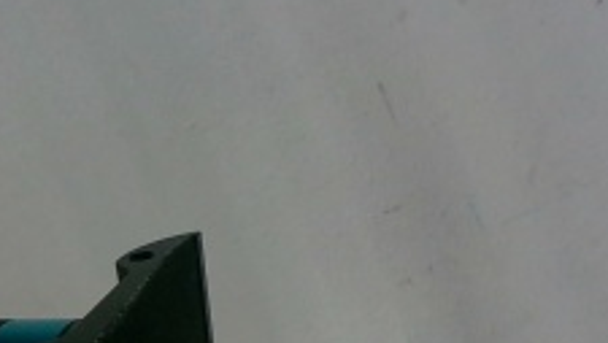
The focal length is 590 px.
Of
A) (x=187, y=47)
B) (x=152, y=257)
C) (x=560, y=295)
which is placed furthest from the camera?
(x=187, y=47)

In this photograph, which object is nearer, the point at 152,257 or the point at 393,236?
the point at 152,257

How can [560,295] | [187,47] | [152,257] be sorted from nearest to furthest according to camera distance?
1. [152,257]
2. [560,295]
3. [187,47]

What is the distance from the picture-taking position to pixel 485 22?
0.213m

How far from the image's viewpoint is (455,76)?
0.702 feet

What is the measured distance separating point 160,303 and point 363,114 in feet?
0.470

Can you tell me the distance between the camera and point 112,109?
0.231 m

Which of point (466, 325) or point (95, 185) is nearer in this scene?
point (466, 325)

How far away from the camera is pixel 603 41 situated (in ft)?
0.680

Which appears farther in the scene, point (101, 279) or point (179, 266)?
point (101, 279)

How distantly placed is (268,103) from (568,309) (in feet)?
0.444

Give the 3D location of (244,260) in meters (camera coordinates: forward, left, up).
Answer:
(0.223, 0.022, -0.034)

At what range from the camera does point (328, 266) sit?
218 mm

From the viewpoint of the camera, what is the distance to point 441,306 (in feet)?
0.696

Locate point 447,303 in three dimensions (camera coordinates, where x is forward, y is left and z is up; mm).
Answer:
(212, -54, -49)

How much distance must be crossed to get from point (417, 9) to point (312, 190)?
3.01 inches

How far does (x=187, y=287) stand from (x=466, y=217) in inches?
5.44

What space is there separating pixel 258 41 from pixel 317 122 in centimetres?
3.7

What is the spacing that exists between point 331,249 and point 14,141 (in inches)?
4.92

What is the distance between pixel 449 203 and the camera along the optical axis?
0.698 ft

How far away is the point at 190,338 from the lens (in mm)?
99

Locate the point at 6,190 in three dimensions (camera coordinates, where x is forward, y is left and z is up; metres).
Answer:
(0.236, 0.110, -0.008)

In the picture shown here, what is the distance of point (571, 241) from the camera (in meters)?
0.206
